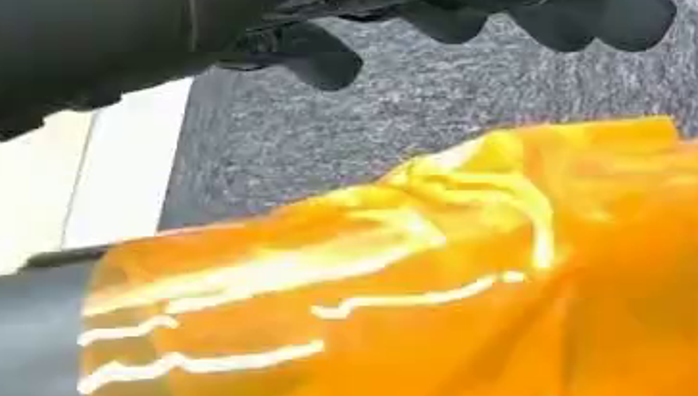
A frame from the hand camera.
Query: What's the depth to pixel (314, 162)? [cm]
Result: Its depth is about 92.6 cm.
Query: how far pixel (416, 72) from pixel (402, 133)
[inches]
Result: About 2.5 in.
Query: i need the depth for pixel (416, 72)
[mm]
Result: Roughly 842 mm.
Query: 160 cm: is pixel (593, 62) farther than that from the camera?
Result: no
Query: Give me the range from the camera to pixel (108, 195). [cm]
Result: Roughly 115.5 cm from the viewpoint.
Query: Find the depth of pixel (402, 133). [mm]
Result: Estimated at 838 mm.
